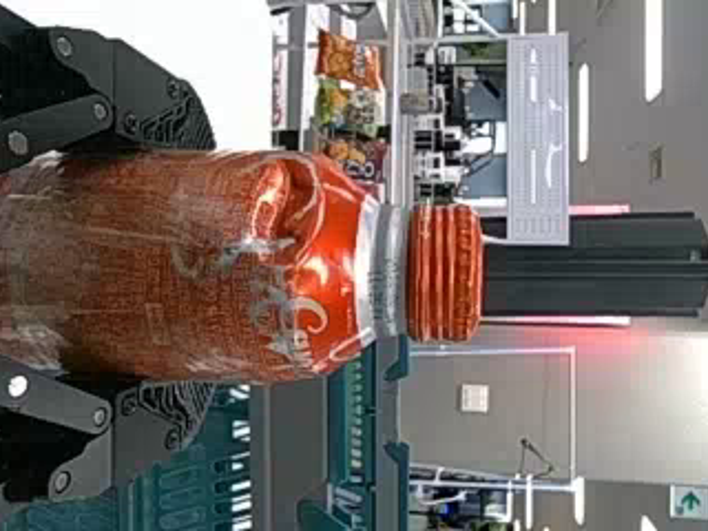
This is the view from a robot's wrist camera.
Report the point-to-point distance between the spot at (527,481) and the spot at (425,361).
a: 0.7m b: 0.3m
Answer: a
Which one is less deep in the scene, the spot at (264,454) or the spot at (527,481)?
a: the spot at (527,481) b: the spot at (264,454)
Answer: b
I want to know how far the spot at (691,118) is from the camera.
a: 5.1m b: 3.1m
Answer: b
